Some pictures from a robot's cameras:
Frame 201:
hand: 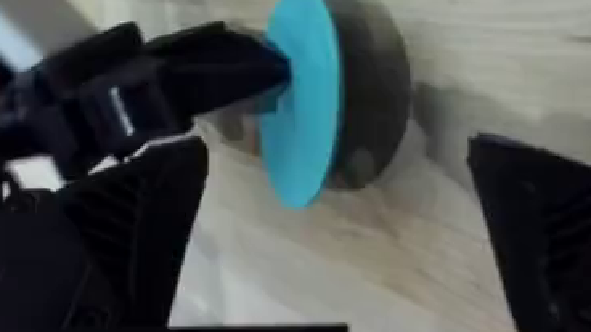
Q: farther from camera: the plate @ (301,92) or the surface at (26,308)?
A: The plate @ (301,92).
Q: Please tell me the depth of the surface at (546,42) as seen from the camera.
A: 21.8 cm.
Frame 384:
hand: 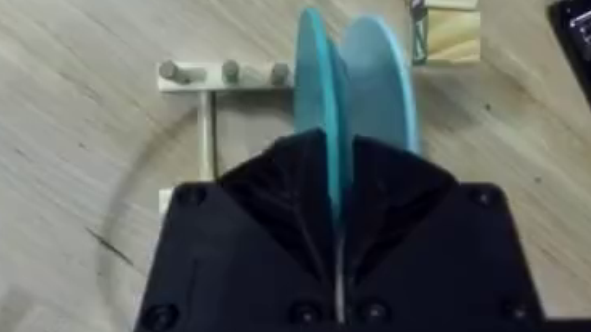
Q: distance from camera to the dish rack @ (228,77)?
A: 30.0 cm.
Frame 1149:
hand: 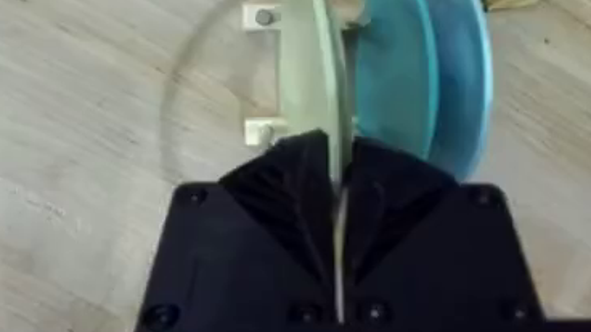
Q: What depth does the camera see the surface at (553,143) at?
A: 36.9 cm.
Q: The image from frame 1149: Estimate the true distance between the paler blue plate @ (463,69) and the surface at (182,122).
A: 17.7 cm.
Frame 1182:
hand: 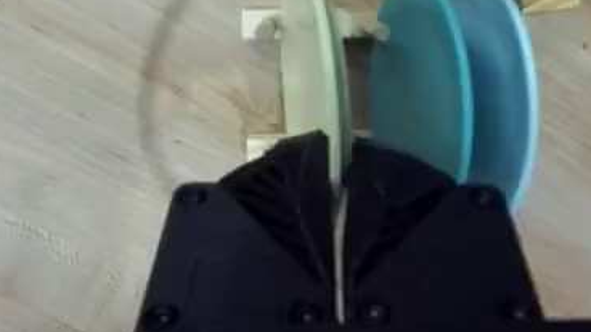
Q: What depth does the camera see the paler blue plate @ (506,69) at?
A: 21.7 cm.
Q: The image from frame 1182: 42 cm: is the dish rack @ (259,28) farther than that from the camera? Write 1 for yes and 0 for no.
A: 0
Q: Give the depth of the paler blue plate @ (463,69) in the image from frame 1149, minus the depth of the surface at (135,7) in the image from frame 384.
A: -6.3 cm.
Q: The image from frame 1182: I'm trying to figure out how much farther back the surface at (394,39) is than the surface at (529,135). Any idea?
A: 5.9 cm.
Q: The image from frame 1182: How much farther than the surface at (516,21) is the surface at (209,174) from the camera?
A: 12.1 cm.
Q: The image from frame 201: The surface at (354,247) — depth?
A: 32.1 cm.
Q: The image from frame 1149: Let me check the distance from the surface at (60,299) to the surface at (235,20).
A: 20.4 cm.
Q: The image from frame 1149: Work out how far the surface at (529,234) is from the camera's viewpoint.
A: 38.2 cm.
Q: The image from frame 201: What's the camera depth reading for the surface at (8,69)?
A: 33.2 cm.
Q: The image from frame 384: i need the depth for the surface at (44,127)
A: 32.5 cm.
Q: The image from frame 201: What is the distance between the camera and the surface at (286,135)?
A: 31.6 cm.
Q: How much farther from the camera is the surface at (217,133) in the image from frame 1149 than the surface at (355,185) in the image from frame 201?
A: 5.1 cm.
